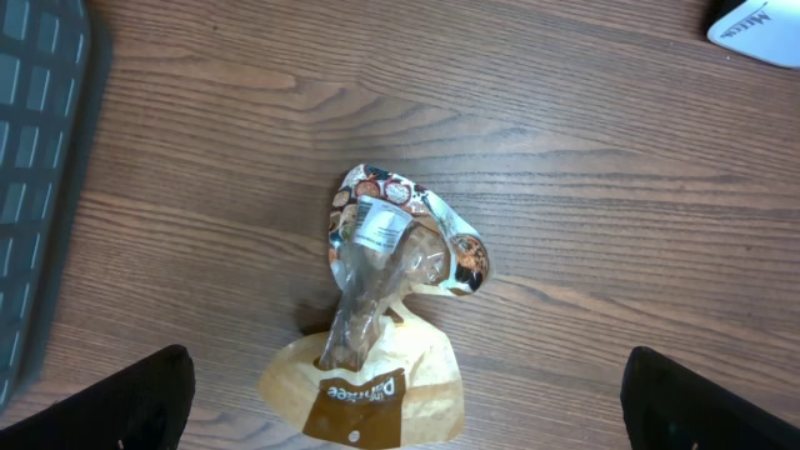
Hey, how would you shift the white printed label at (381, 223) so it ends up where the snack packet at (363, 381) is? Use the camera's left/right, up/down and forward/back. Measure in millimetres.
Left: 14 millimeters; down: 114 millimeters; forward: 1 millimeter
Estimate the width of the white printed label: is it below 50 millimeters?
Yes
